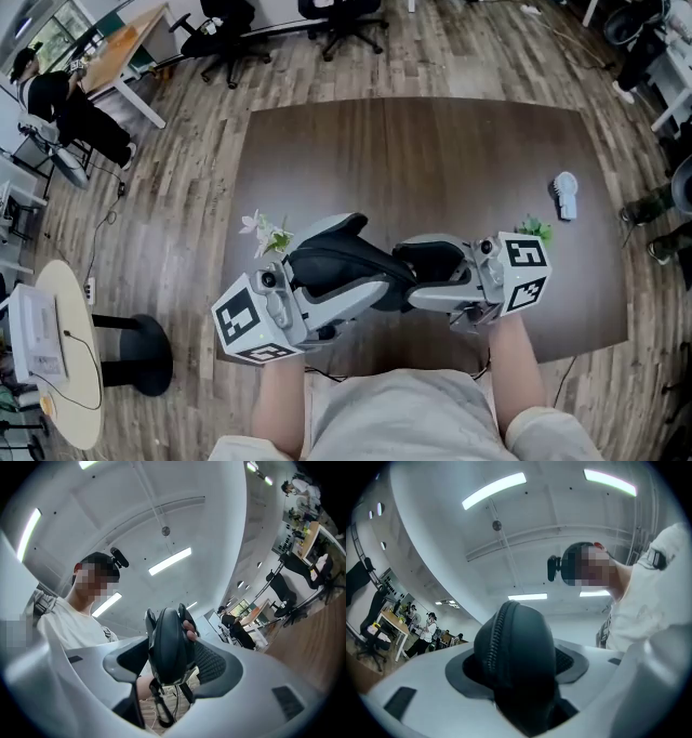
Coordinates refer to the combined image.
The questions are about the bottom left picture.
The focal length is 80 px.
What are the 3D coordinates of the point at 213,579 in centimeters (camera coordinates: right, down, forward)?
(205.3, -84.4, 367.4)

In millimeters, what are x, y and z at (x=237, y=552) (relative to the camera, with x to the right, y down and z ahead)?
(1870, -1250, 1749)

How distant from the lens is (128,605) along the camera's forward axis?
3411mm

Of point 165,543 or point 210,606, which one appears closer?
point 165,543

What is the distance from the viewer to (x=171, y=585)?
12.290ft

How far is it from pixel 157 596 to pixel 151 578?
1105 mm

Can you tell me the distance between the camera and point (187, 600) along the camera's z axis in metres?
5.450

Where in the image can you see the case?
(168, 642)

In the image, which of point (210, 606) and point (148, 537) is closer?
point (148, 537)

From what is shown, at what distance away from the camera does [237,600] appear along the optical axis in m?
6.685

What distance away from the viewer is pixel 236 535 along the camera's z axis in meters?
1.459

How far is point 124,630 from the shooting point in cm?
426.2

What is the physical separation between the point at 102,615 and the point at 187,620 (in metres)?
4.360

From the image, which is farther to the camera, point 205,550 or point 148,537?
point 205,550

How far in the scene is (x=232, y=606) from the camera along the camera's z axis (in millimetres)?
6691

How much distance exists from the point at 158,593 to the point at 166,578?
0.853 meters

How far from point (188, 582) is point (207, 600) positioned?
7.251 ft

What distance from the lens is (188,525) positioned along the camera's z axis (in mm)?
1991
